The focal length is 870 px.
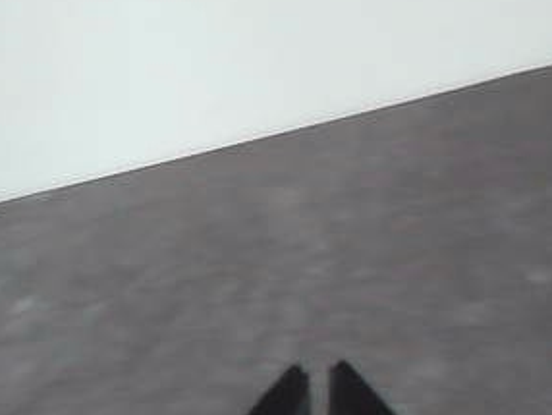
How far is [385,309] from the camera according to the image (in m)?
0.529

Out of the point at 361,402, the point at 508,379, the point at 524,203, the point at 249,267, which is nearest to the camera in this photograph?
the point at 361,402

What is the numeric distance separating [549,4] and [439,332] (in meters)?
0.332

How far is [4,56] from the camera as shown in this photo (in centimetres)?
82.7

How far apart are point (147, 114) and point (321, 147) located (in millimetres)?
181

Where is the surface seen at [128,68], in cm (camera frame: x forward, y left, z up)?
(80.5, 13.6, 12.8)

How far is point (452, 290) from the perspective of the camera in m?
0.519

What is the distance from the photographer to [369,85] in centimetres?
76.1

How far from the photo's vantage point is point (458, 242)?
1.834ft

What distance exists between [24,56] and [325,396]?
49.3 cm

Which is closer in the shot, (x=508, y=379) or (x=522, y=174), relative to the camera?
(x=508, y=379)

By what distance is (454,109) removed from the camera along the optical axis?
2.349 feet

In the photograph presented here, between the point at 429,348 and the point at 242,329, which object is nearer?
the point at 429,348

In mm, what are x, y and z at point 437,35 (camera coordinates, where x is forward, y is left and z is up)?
(724, -136, 145)

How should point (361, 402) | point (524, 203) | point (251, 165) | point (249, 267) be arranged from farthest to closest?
1. point (251, 165)
2. point (249, 267)
3. point (524, 203)
4. point (361, 402)

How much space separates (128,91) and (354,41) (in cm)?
22.1

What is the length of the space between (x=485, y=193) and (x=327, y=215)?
0.397ft

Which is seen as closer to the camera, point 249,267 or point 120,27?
point 249,267

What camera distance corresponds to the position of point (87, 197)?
0.849 metres

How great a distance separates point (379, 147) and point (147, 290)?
0.219m

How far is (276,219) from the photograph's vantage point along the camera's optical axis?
26.44 inches

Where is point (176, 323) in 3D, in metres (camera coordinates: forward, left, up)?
(0.603, 0.068, -0.080)

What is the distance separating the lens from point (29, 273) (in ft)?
2.473
